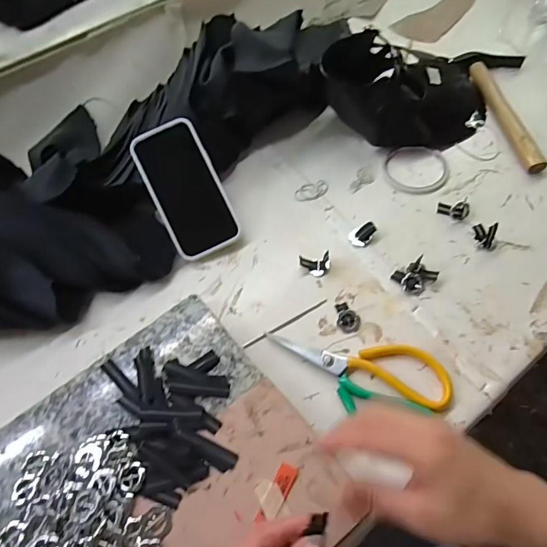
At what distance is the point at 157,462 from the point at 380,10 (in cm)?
81.2

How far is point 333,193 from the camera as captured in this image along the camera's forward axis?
1.775ft

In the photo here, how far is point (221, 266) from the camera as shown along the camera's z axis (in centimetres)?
50.5

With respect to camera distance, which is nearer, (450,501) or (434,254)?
(450,501)

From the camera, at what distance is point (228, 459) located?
1.169ft

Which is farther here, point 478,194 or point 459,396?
point 478,194

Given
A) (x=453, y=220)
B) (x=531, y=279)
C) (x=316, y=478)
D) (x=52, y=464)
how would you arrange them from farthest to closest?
(x=453, y=220)
(x=531, y=279)
(x=52, y=464)
(x=316, y=478)

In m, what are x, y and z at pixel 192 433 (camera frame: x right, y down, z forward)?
(-0.073, 0.147, 0.371)

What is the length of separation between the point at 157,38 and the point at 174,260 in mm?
412

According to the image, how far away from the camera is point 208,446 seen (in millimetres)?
361

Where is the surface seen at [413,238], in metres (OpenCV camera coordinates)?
(0.171, -0.042, 0.486)

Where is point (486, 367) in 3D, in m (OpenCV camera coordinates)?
(0.215, 0.095, 0.390)

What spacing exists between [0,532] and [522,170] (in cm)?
68.0

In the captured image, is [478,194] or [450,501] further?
[478,194]

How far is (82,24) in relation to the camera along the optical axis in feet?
2.16

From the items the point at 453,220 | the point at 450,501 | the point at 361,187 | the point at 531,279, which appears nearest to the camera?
the point at 450,501

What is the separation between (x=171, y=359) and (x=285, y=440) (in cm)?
14.2

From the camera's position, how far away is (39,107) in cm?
64.5

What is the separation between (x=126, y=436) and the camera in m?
0.38

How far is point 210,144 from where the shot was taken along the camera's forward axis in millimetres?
573

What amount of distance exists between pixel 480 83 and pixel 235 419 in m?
0.58

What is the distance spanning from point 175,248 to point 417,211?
305 millimetres

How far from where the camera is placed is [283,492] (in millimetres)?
336
